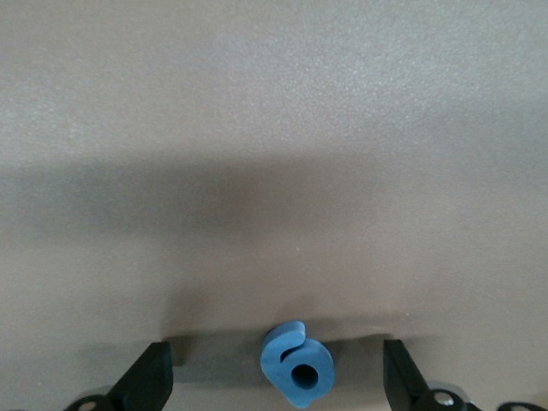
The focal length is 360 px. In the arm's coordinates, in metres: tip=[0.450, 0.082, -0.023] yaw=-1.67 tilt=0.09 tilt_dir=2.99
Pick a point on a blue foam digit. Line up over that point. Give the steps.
Blue foam digit: pixel (297, 364)
Spot straight below the gripper: (277, 347)
Offset right in the picture ~ 0.009 m
Offset up in the picture ~ 0.008 m (measured in the arm's xy plane; from this camera angle, the point appears below the landing spot)
Picture right, in the arm's axes = (cos(yaw), sin(yaw)) = (cos(-1.67), sin(-1.67)) = (-0.099, -0.995)
Picture up, in the arm's axes = (-sin(yaw), cos(yaw)) = (0.995, -0.099)
Move = offset right * picture right + offset up * picture up = 0.009 * (-0.099, -0.995) + 0.008 * (0.995, -0.099) = (0.007, -0.010) m
New position = tip + move = (0.450, 0.082) + (0.007, -0.010) = (0.457, 0.072) m
Distance to move = sqrt(0.007**2 + (-0.010)**2) = 0.012 m
Lined up already (within 0.02 m)? 0.012 < 0.02, so yes
